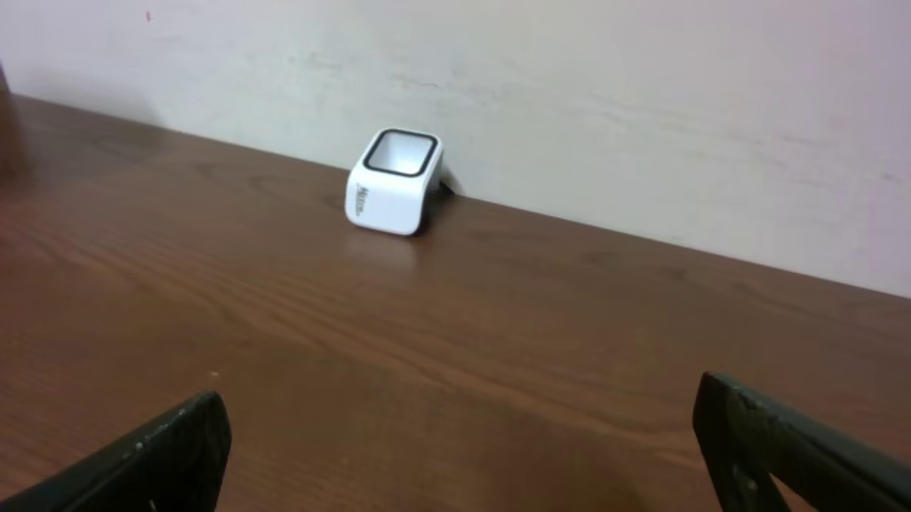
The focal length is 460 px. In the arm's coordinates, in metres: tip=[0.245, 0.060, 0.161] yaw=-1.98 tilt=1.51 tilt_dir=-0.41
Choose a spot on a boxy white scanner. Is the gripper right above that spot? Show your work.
Boxy white scanner: pixel (393, 178)
Going straight down, the gripper lands: below the picture
Error right in the picture ≈ -0.056 m
Error up in the picture ≈ 0.404 m
Picture right, in the arm's axes = (cos(yaw), sin(yaw)) = (cos(-1.98), sin(-1.98)) = (-0.398, -0.917)
Picture up, in the arm's axes = (-sin(yaw), cos(yaw)) = (0.917, -0.398)
Move = error right · picture right + error up · picture up = -0.056 · (-0.398, -0.917) + 0.404 · (0.917, -0.398) = (0.393, -0.109) m
Goal = tip + move = (0.245, 0.060) + (0.393, -0.109) = (0.638, -0.049) m
Length of the move = √(0.393² + (-0.109)²) = 0.408 m
Lined up (within 0.02 m)? 0.408 ≥ 0.02, so no
